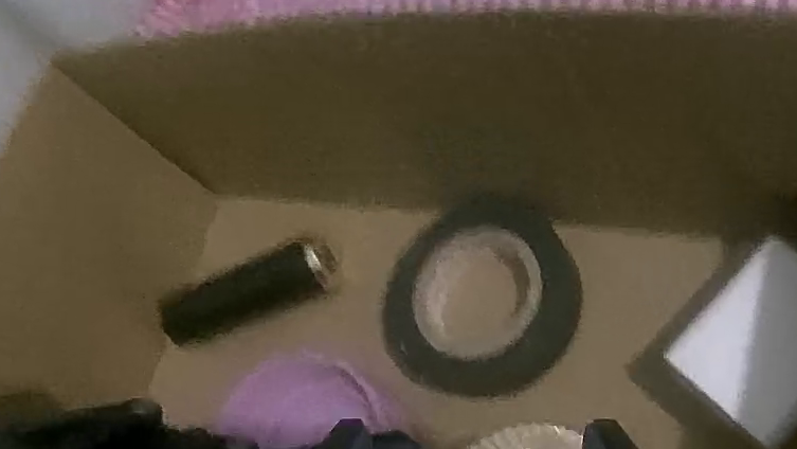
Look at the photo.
The black tape roll seen at (504, 228) — how wide is it in reality? Give it in centimetres. Digits only. 6.7
Based on this photo, what's the distance between the black tape roll seen at (504, 228) and the box seen at (674, 142)? Give it in centimetres. Digits only. 7.7
